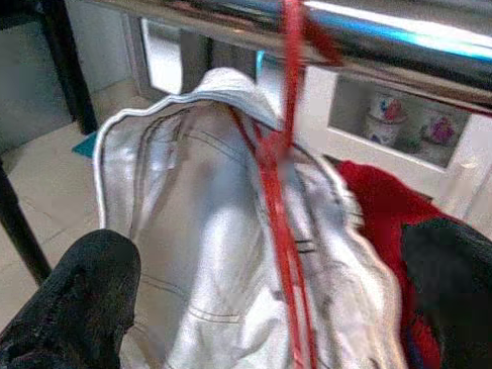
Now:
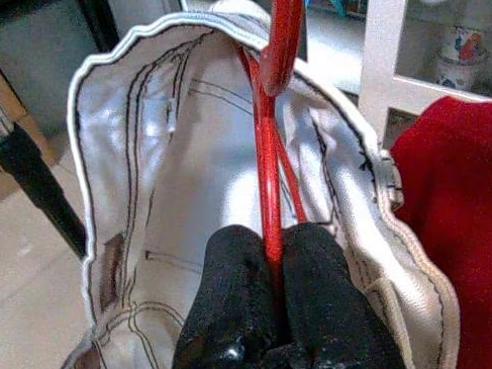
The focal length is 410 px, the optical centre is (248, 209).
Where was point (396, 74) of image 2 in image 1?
[330, 126]
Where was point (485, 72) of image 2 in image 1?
[404, 131]
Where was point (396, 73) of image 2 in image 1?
[330, 125]
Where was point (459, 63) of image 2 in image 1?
[384, 122]
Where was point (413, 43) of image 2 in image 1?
[346, 102]
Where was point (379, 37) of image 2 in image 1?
[318, 94]
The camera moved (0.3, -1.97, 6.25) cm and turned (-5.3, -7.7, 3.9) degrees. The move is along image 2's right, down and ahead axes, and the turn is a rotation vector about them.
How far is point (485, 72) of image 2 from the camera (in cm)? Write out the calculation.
In image 1: (404, 131)
Lens distortion: small
Corrected for the turn = (404, 131) rotated by (5.3, 7.7, -3.9) degrees = (468, 71)
Disparity in x = 468 − 485 = -17 px
Pixels from centre = 468 − 248 = 220 px
Depth = (focal length × move right − pixels from centre × move ahead) ÷ disparity = (410 × 0.3 − 220 × 6.25) ÷ (-17) = (123 − 1375) ÷ (-17) = -1252 ÷ (-17) = 73.6 cm
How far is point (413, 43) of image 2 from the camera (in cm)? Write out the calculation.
In image 1: (346, 102)
Lens distortion: small
Corrected for the turn = (346, 102) rotated by (5.3, 7.7, -3.9) degrees = (401, 46)
Disparity in x = 401 − 413 = -12 px
Pixels from centre = 401 − 248 = 153 px
Depth = (focal length × move right − pixels from centre × move ahead) ÷ disparity = (410 × 0.3 − 153 × 6.25) ÷ (-12) = (123 − 956.25) ÷ (-12) = -833.25 ÷ (-12) = 69.4 cm
